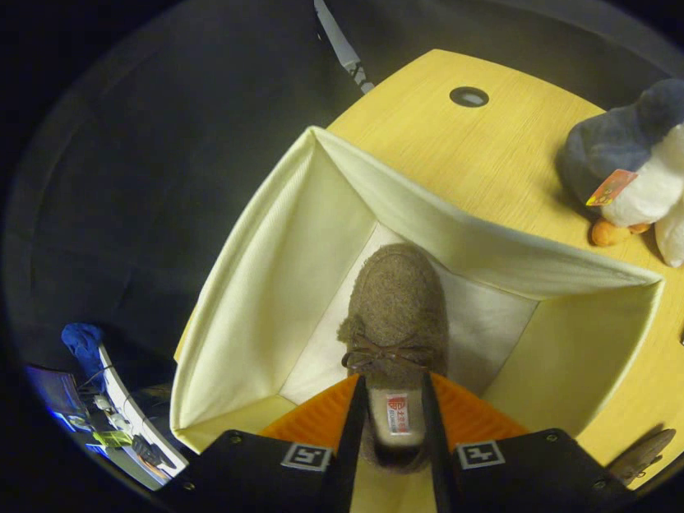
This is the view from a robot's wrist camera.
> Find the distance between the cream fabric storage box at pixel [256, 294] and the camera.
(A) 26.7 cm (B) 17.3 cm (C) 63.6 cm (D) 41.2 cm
B
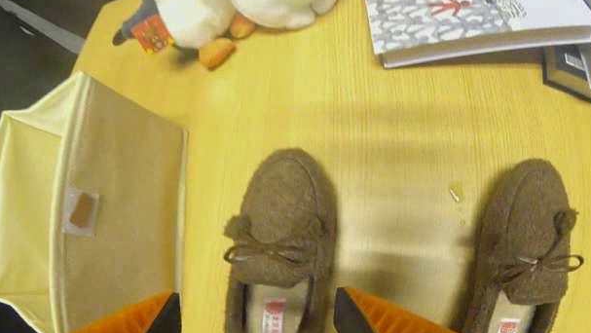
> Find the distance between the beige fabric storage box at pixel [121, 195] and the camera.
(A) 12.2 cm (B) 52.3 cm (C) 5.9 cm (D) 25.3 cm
D
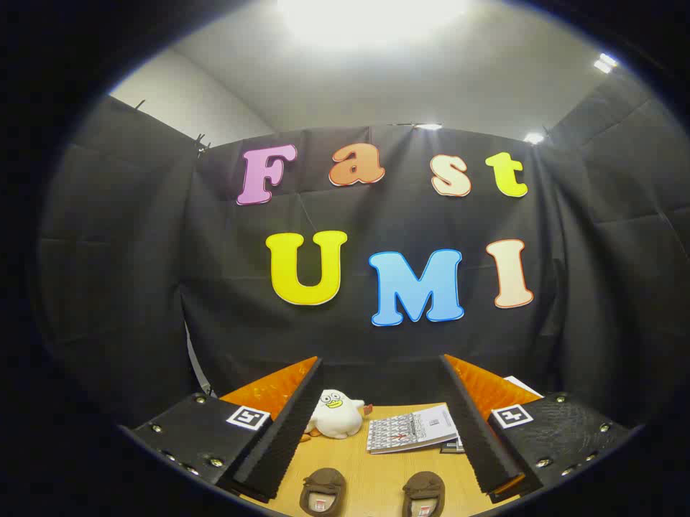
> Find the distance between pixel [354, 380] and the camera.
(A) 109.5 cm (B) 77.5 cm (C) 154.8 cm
B
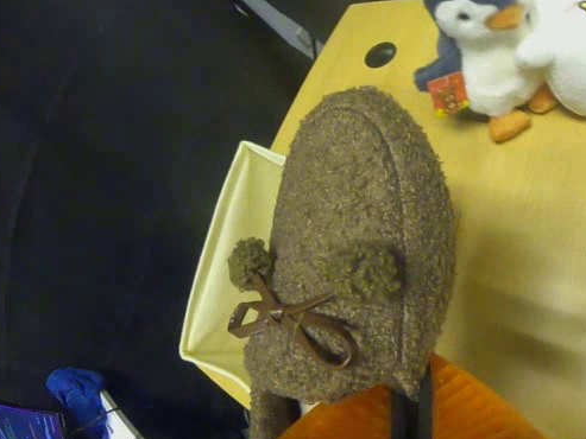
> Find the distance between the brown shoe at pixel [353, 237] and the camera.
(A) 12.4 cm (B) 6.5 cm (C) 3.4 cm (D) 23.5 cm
A
